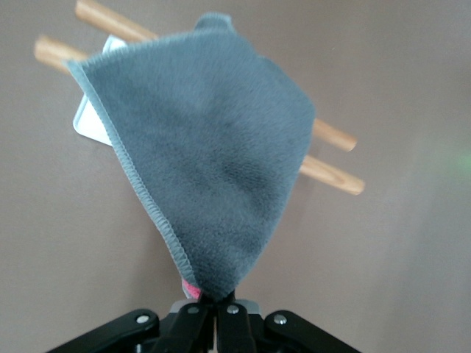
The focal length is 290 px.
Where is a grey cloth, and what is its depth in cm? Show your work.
Position in the image: (208, 124)
Opposite edges: (163, 37), (271, 234)
Size in the image = sqrt((271 - 163)^2 + (234 - 37)^2) = 225 px
True size: about 12.7 cm
Depth = focal length * true size / size in the image = 290 * 12.7 / 225 = 16.4 cm
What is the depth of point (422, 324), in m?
0.43
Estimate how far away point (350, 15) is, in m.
0.37
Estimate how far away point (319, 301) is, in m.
0.37
